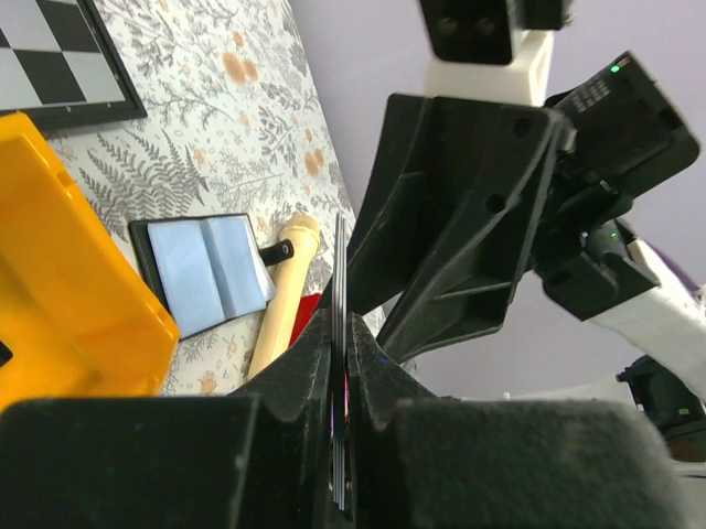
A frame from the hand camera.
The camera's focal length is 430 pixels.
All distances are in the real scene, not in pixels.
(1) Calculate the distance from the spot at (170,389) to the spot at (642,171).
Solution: 357 mm
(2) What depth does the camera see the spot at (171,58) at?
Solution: 428 mm
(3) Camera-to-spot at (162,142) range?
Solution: 393 mm
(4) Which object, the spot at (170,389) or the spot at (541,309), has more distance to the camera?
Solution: the spot at (541,309)
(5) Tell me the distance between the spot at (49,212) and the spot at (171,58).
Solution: 275 mm
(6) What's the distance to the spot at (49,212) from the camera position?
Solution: 222 mm
